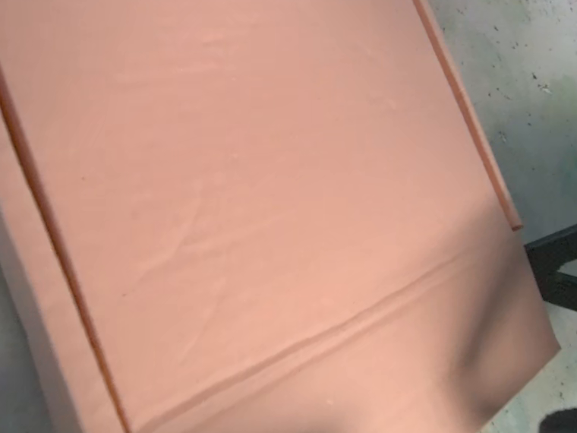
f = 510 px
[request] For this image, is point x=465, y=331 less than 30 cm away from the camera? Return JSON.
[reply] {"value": true}
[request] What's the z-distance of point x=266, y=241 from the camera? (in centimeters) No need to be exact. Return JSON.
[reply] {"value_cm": 12}
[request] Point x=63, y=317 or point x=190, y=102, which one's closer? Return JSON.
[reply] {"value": "point x=63, y=317"}
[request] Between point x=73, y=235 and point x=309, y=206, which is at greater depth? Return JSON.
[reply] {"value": "point x=309, y=206"}
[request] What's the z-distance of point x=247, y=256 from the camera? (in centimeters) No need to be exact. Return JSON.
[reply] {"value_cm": 12}
